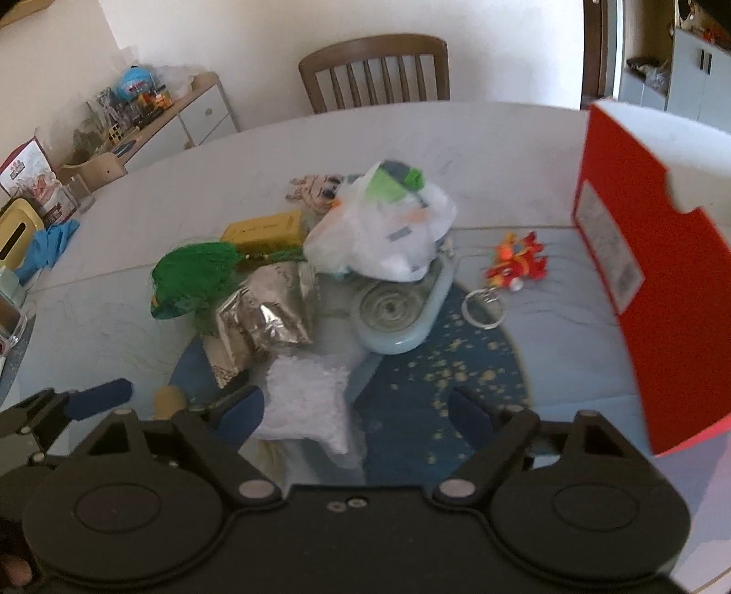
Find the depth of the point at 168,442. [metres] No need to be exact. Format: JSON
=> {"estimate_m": 0.08}
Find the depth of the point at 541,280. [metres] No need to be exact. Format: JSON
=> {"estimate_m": 0.21}
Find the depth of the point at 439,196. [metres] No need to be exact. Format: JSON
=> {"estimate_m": 0.24}
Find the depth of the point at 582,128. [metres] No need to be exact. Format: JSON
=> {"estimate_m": 0.33}
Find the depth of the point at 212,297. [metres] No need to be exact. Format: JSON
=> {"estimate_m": 0.21}
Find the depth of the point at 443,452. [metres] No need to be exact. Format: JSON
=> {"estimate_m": 0.17}
